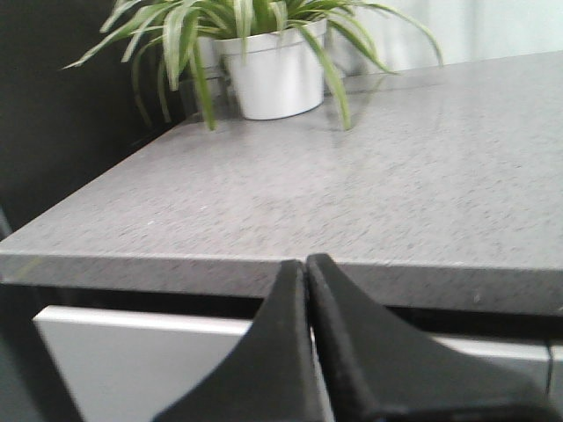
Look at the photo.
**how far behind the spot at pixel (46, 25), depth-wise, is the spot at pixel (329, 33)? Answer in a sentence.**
Depth-wise, the spot at pixel (329, 33) exceeds the spot at pixel (46, 25) by 26.1 cm.

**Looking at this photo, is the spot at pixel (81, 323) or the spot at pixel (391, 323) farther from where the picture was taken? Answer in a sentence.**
Between the spot at pixel (81, 323) and the spot at pixel (391, 323), the more distant from the lens is the spot at pixel (81, 323).

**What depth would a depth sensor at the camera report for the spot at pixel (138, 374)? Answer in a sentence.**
The image puts the spot at pixel (138, 374) at a depth of 42.8 cm.

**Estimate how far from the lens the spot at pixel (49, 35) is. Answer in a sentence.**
In camera coordinates, the spot at pixel (49, 35) has a depth of 58.6 cm.

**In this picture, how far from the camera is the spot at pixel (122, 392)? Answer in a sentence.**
From the look of it, the spot at pixel (122, 392) is 45.1 cm from the camera.

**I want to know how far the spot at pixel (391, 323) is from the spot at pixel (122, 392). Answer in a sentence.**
The distance of the spot at pixel (391, 323) from the spot at pixel (122, 392) is about 45.3 cm.

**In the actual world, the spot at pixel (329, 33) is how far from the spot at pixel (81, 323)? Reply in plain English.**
Straight-line distance, the spot at pixel (329, 33) to the spot at pixel (81, 323): 67.1 cm.

